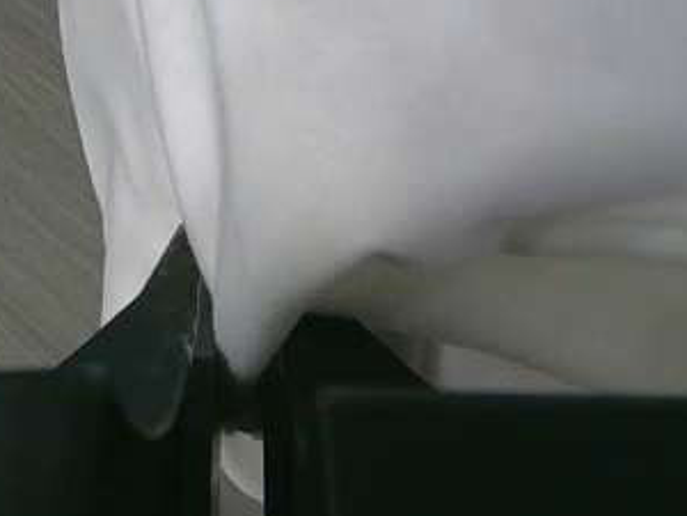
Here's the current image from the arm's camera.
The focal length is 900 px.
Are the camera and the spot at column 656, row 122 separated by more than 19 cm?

no

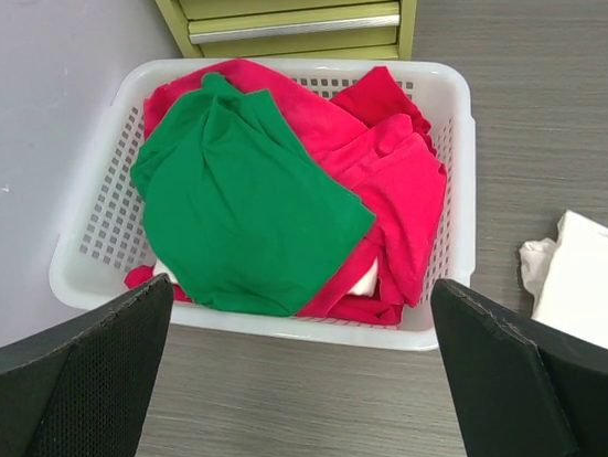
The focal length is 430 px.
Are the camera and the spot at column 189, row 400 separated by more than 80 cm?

no

